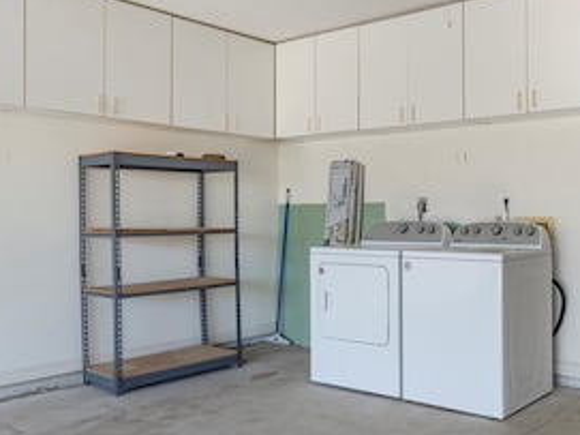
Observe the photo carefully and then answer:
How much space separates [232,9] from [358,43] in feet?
3.16

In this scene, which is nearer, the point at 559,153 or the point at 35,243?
the point at 559,153

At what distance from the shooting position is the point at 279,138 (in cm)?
568

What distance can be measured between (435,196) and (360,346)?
53.3 inches

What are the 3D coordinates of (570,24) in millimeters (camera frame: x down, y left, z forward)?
(-1216, -1749, 3571)

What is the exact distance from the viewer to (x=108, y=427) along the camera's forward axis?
3814 mm

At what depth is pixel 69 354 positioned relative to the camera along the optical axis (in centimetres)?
482

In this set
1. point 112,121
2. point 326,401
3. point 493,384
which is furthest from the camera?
point 112,121

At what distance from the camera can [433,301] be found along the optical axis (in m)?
3.66

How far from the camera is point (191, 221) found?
5.39 m

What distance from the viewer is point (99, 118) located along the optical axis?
4.86 metres

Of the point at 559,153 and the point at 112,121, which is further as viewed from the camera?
the point at 112,121

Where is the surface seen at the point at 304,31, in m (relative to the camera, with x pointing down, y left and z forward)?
(-1.54, -0.17, 5.23)

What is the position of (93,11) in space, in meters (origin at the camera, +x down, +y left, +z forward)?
(-1.38, 1.24, 4.61)

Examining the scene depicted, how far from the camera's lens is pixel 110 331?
501cm

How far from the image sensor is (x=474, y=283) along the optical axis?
3.45m

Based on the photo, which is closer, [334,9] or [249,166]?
[334,9]

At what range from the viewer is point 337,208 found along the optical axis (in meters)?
4.56

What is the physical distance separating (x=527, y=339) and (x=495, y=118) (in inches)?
61.0

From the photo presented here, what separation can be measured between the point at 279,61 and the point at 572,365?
3.57 m

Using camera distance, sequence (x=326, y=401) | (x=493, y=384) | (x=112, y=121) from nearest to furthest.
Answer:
(x=493, y=384) < (x=326, y=401) < (x=112, y=121)

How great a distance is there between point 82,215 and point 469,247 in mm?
2736

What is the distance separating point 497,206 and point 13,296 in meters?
3.31
